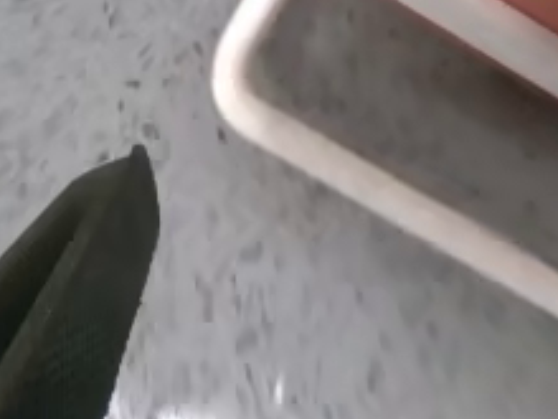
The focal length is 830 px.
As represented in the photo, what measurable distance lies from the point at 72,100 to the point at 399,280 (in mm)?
104

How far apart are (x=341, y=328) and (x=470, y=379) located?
0.04 meters

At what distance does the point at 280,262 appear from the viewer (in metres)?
0.23

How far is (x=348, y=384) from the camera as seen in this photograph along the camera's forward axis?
0.23 metres

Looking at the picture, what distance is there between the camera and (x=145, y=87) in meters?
0.24

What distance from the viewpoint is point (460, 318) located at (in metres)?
0.23

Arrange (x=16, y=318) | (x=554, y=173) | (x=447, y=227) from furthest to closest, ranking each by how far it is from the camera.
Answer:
(x=554, y=173) > (x=447, y=227) > (x=16, y=318)

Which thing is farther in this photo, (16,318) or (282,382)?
(282,382)

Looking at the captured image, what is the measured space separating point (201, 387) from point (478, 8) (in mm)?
128

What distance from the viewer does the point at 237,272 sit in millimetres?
236

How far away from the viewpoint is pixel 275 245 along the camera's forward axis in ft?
0.77

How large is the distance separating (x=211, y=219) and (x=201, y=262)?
0.041 feet

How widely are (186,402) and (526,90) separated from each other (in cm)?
13.1

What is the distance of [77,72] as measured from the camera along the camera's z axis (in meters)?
0.24

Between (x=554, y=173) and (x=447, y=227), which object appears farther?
(x=554, y=173)

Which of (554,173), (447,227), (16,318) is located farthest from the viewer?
(554,173)

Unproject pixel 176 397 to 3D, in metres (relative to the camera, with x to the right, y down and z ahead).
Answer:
(-0.028, 0.053, 0.237)

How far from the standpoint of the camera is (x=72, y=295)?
103 mm

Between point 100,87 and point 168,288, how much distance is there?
0.06m

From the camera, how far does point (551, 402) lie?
0.23 metres

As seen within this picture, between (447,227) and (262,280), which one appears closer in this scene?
(447,227)

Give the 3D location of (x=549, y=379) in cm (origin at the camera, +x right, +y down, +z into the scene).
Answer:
(7.9, 5.0, 23.2)

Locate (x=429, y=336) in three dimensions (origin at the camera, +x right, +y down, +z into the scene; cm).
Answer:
(4.4, 3.7, 23.4)
